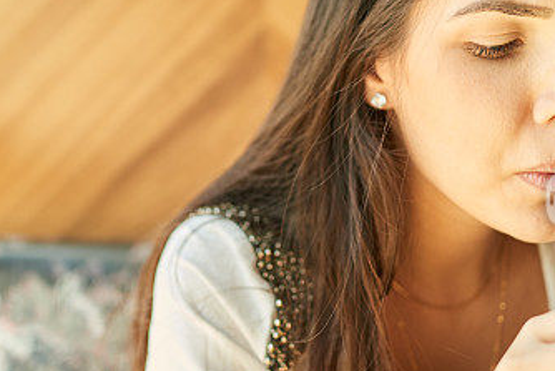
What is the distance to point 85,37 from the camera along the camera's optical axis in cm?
172

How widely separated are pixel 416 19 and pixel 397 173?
0.20 meters

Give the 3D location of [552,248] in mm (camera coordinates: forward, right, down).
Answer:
(1170, 352, 81)

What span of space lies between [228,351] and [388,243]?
0.22 m

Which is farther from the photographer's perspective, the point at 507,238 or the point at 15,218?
the point at 15,218

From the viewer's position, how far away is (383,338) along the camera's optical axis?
97 centimetres

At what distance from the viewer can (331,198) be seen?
101 cm

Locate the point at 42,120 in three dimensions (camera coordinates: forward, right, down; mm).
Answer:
(1723, -451, -124)

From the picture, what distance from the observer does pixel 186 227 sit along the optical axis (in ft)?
3.28

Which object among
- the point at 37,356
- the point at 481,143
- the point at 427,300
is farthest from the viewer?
the point at 37,356

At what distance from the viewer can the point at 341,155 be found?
3.33 ft

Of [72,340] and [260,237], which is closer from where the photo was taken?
[260,237]

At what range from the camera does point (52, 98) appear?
1721 millimetres

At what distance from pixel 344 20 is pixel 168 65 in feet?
2.56

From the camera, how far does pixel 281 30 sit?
1.70m

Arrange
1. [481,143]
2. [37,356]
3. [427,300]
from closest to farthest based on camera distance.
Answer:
[481,143], [427,300], [37,356]

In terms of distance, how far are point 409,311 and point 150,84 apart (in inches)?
31.8

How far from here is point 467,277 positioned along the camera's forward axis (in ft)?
3.76

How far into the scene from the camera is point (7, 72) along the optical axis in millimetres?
1719

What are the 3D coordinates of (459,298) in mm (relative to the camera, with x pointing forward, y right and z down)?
(1134, 226, 141)

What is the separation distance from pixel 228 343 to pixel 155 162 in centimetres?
83

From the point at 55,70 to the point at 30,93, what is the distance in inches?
2.6

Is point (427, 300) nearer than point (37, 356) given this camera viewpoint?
Yes
